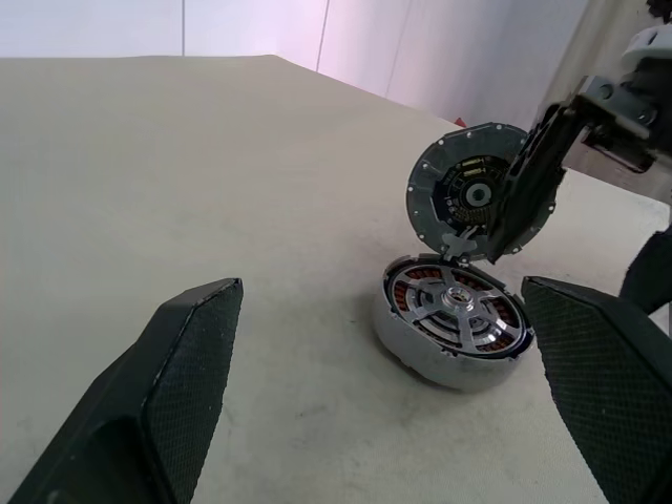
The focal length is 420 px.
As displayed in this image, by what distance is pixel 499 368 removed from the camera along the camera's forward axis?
0.22m

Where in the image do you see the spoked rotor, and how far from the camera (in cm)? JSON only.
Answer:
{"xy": [457, 311], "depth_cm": 24.2}

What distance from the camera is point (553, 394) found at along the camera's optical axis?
0.294 feet

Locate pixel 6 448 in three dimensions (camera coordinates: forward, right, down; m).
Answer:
(0.170, -0.139, 0.081)

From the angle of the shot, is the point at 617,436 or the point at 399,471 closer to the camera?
the point at 617,436

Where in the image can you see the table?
(159, 179)

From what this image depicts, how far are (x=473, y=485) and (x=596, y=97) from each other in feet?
0.62

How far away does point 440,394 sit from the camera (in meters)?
0.24

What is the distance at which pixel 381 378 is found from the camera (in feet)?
0.78

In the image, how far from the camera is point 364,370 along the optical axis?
240 mm

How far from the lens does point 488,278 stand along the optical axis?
0.885 feet

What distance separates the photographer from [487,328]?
0.24m

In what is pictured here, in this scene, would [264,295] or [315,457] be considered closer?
[315,457]

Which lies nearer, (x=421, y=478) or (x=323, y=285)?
(x=421, y=478)

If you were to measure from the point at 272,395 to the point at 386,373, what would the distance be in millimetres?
68

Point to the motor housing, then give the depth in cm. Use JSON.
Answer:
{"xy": [454, 334], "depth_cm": 23.1}

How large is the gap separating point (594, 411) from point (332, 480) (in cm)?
14.2

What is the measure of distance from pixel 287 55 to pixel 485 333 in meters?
0.94

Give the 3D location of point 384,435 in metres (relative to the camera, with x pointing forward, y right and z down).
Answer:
(0.208, 0.023, 0.091)

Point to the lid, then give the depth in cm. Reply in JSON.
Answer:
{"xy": [469, 191], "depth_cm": 25.5}

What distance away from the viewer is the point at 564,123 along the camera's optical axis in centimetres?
20.1
